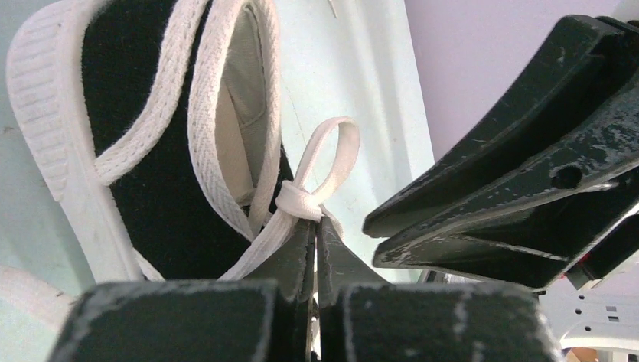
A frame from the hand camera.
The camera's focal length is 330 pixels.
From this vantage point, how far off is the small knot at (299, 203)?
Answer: 4.6 inches
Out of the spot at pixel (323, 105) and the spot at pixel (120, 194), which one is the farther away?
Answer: The spot at pixel (323, 105)
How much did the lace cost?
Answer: I can't tell what the lace cost from a photo.
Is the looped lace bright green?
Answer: No, the looped lace is white or off-white, not green.
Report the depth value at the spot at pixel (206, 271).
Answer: 4.2 inches
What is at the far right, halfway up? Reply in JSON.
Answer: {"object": "black robotic gripper"}
